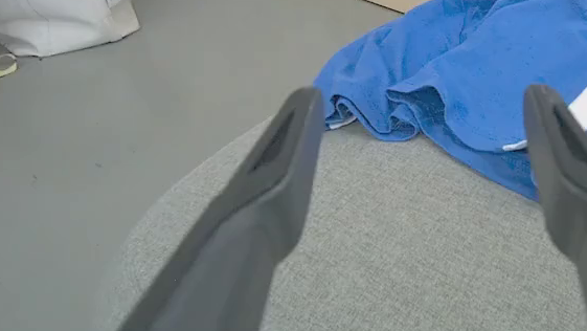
> The clothes-heaped white bag near (x=50, y=5) closer than 70 cm to the lens? Yes or no?
no
> Using depth, how far is the clothes-heaped white bag near (x=50, y=5) from the spot at pixel (x=283, y=208), in cm? Just the number.
129.5
> How far is the spot at pixel (x=488, y=202) from the spot at pixel (x=53, y=272), in cm? Just the number.
70.3
